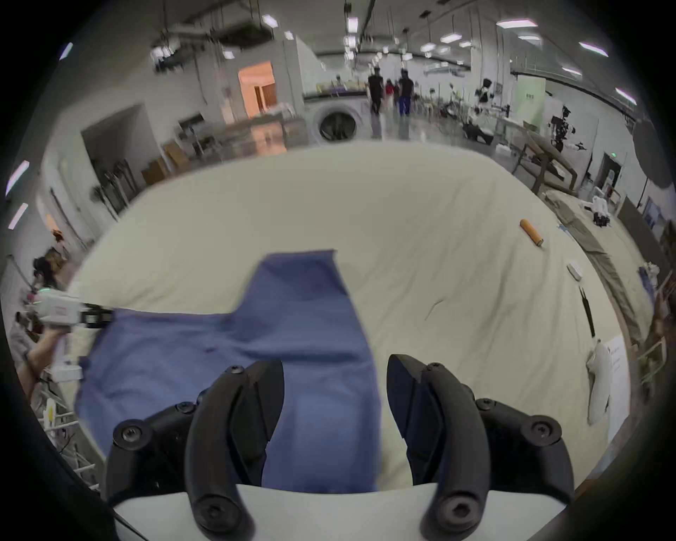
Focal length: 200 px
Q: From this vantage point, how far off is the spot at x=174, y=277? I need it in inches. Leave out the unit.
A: 11.2
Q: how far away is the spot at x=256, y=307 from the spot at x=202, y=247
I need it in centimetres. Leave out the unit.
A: 21.4
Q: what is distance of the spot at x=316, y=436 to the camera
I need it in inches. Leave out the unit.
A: 5.2
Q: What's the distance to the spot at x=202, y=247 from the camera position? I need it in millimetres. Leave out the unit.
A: 330
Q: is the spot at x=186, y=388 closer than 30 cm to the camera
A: yep
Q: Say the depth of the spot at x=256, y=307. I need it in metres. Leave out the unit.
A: 0.228
